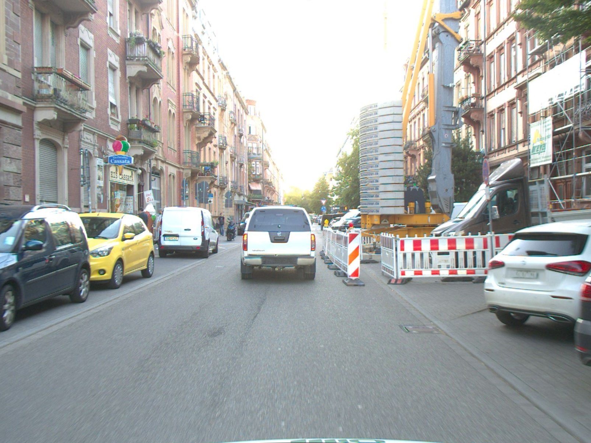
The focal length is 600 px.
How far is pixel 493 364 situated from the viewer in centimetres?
646

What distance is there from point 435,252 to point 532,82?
16.3 metres

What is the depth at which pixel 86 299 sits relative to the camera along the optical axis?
1055cm

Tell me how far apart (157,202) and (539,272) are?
1079 inches

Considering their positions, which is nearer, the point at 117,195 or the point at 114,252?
the point at 114,252

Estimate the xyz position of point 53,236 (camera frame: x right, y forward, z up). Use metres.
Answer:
(-3.78, 9.37, -0.23)

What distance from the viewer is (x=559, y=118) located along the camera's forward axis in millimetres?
27970

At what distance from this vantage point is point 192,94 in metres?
41.5

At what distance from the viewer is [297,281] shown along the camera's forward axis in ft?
47.9

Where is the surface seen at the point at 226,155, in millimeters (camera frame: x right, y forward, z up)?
(-7158, 61679, 6458)

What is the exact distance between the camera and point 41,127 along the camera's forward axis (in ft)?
58.1

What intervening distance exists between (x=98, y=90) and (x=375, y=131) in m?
10.7

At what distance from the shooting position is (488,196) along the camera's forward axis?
14.1m

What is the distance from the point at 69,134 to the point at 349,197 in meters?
53.4

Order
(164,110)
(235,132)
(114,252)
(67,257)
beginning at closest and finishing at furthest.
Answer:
(67,257) → (114,252) → (164,110) → (235,132)

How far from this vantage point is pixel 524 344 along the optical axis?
23.5ft

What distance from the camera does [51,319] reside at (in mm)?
8819

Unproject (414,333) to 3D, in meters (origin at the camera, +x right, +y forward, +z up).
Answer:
(1.65, 8.25, -1.48)

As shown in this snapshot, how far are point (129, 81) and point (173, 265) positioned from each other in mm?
11490

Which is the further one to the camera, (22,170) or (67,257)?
(22,170)

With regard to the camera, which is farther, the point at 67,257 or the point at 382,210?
the point at 382,210

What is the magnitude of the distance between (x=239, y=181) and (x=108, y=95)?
4790 cm

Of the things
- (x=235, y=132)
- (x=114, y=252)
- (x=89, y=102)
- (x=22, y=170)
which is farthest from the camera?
(x=235, y=132)
